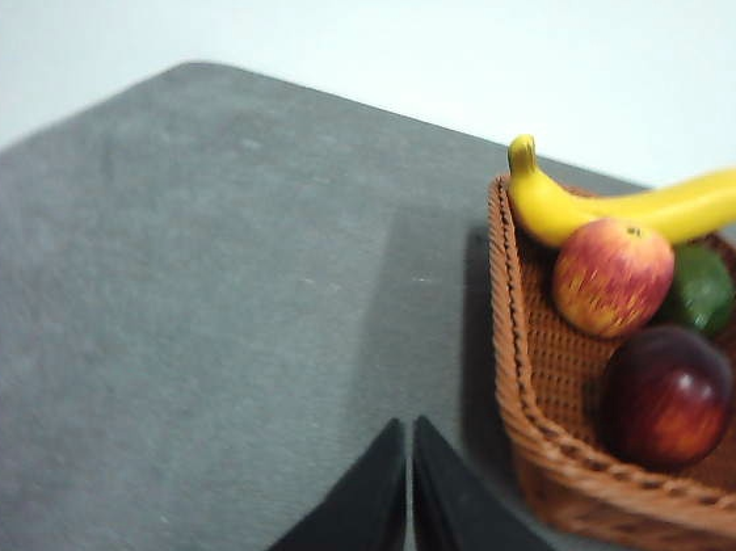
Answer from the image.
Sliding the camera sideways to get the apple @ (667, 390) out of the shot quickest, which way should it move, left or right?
left

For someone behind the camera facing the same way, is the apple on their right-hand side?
yes

